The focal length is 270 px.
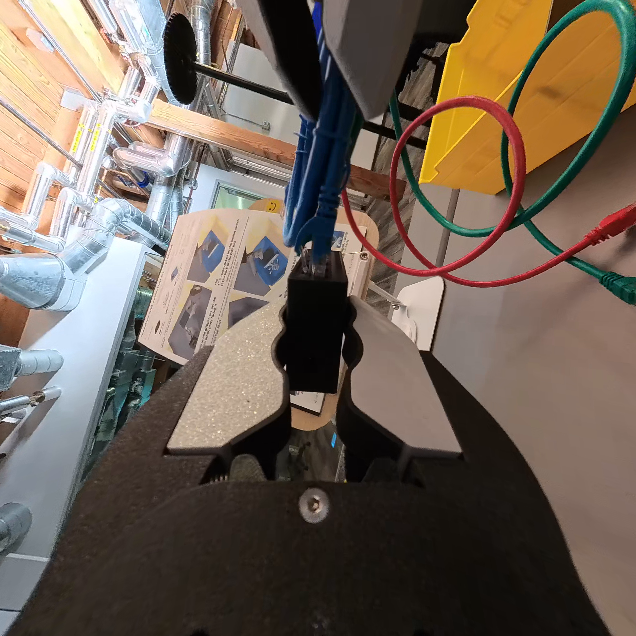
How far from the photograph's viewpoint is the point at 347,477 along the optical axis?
29.5 cm

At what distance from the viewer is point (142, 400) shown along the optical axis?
4.007 metres

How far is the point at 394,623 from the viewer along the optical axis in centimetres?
3.7

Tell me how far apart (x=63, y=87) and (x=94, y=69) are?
0.634 m

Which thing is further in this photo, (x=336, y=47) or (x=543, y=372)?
(x=543, y=372)

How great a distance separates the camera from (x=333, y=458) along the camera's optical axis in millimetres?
3092

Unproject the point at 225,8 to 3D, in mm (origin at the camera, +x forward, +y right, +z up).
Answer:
(4088, -1424, 4738)

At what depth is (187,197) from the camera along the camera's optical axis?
3891 millimetres

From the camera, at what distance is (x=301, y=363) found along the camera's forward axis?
0.116 meters

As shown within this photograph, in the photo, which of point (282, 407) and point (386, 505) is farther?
point (282, 407)

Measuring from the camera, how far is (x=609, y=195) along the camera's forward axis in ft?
0.717

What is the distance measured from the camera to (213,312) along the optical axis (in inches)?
17.48

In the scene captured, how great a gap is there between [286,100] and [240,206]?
2.832 meters

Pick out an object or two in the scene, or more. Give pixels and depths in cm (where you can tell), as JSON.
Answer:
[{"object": "black switch", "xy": [314, 344], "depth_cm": 11.2}, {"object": "yellow bin", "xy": [516, 86], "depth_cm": 21.0}, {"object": "bundled blue cord", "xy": [320, 179]}]

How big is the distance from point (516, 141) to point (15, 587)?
158.10 inches

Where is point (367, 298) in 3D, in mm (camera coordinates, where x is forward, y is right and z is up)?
(3309, 614, 240)

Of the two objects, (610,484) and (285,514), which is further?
(610,484)

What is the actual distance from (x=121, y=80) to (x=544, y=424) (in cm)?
374.0
